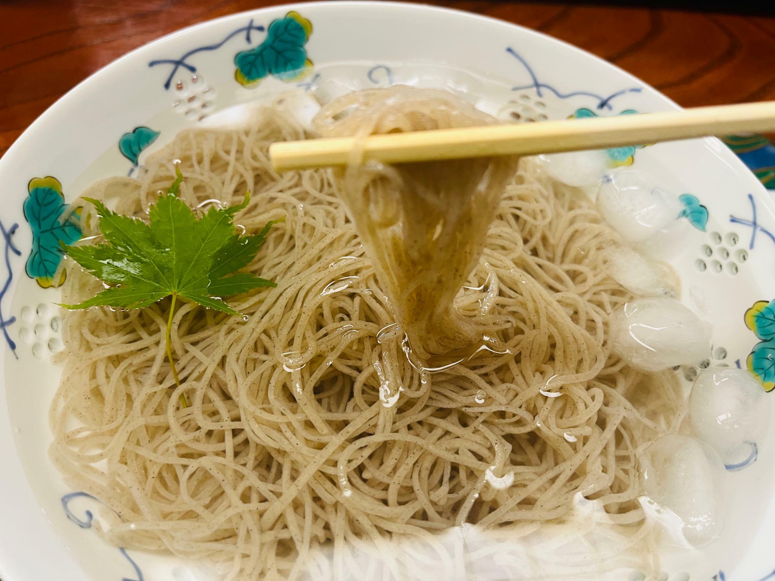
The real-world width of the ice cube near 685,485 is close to 2 centimeters.
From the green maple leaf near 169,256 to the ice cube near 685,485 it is 15 centimeters.
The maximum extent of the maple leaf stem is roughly 3 centimeters.
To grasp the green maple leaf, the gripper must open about 6 centimeters.
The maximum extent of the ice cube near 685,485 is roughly 3 centimeters.
